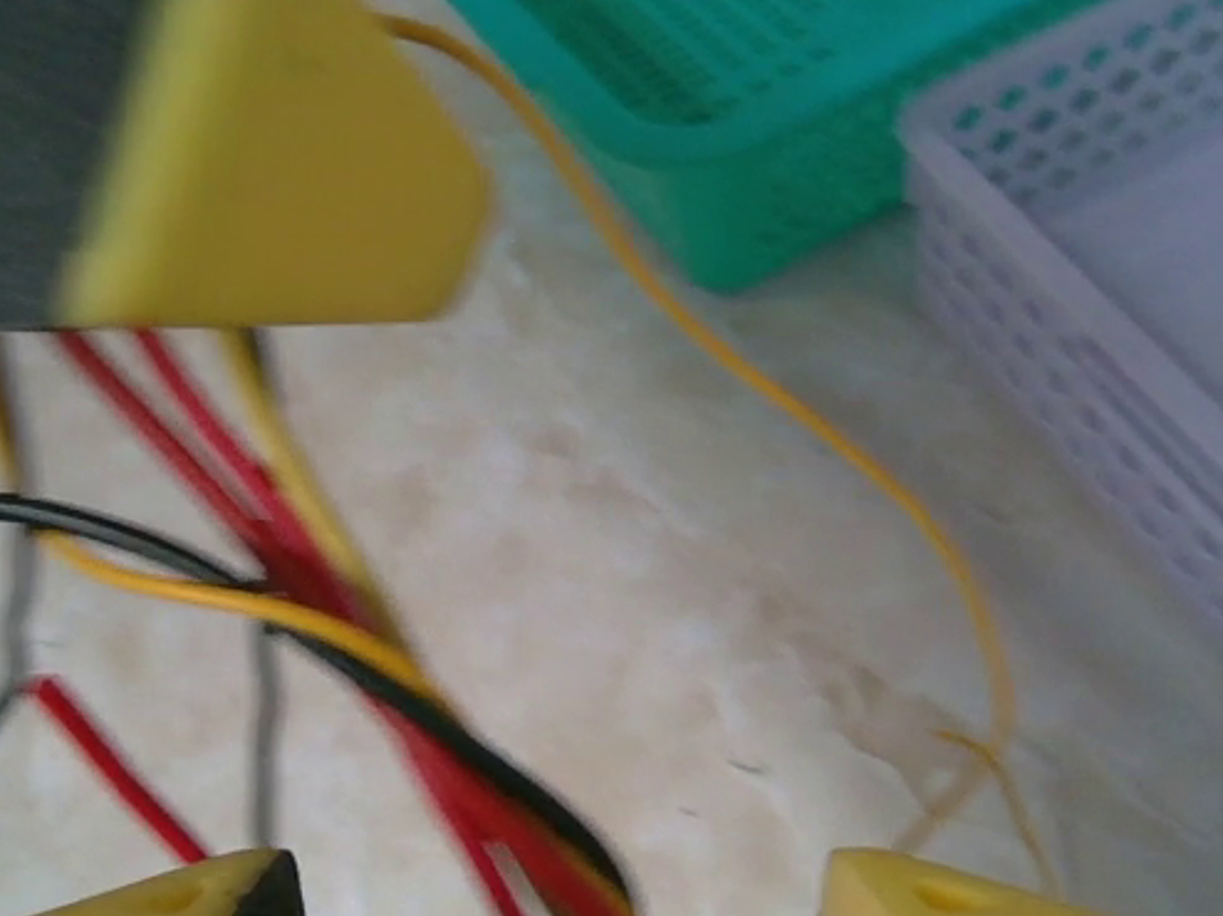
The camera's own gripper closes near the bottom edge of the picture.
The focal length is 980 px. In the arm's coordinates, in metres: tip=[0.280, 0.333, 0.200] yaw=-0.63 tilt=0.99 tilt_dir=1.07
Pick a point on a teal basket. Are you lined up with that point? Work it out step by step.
Teal basket: pixel (729, 68)
Where the gripper would land if it went straight down: (561, 898)
Gap right in the image ~ 0.044 m
Gap up in the image ~ 0.359 m
Image right, in the arm's axes = (cos(yaw), sin(yaw)) = (cos(-0.63), sin(-0.63)) = (0.808, -0.589)
Image up, in the arm's axes = (-sin(yaw), cos(yaw)) = (0.589, 0.808)
Move = gap right * image right + gap up * image up = 0.044 * (0.808, -0.589) + 0.359 * (0.589, 0.808) = (0.247, 0.264) m
Goal = tip + move = (0.280, 0.333) + (0.247, 0.264) = (0.527, 0.597) m
Length of the move = sqrt(0.247**2 + 0.264**2) = 0.362 m
Lined up (within 0.02 m)? 0.362 >= 0.02, so no
